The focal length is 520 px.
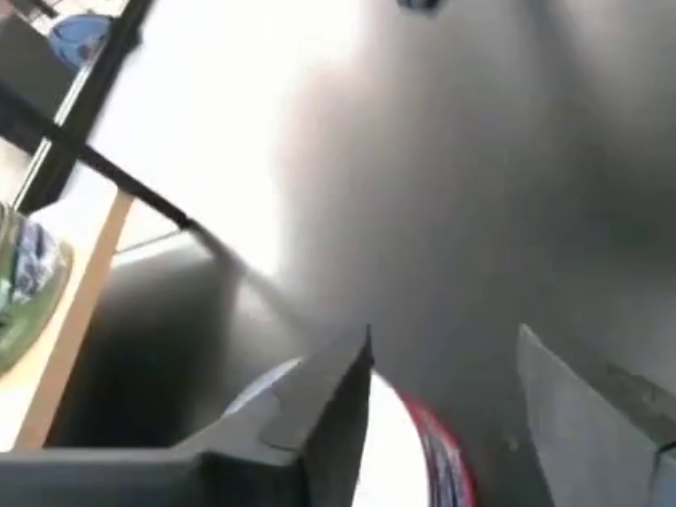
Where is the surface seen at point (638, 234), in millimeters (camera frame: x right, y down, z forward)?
(96, -6, 157)

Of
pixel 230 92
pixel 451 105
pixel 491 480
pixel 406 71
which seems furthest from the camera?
pixel 230 92

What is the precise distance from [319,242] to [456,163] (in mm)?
73

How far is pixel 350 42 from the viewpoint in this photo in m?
0.319

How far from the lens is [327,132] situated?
28.6 cm

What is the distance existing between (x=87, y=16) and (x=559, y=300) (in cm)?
59.9

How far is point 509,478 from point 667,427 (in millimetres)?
99

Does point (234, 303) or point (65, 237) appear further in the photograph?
point (65, 237)

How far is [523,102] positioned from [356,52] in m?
0.129

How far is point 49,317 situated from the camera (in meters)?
0.260

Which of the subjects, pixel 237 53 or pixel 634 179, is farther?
pixel 237 53

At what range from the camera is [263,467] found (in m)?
0.046

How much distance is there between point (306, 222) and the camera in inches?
10.18

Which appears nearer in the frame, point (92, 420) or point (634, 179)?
point (634, 179)

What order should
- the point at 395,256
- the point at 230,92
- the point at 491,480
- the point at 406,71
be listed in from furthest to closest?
the point at 230,92 → the point at 406,71 → the point at 395,256 → the point at 491,480

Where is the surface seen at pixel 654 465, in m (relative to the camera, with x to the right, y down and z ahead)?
(0.036, 0.025, 0.056)

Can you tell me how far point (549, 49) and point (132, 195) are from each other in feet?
0.739

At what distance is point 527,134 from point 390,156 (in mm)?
66

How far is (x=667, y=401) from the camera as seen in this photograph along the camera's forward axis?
6.5cm

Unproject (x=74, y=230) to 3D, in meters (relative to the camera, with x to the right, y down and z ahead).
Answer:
(-0.137, -0.012, 0.294)

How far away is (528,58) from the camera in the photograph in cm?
22.3

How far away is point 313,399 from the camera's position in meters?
0.071

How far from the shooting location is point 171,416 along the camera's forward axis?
248 mm
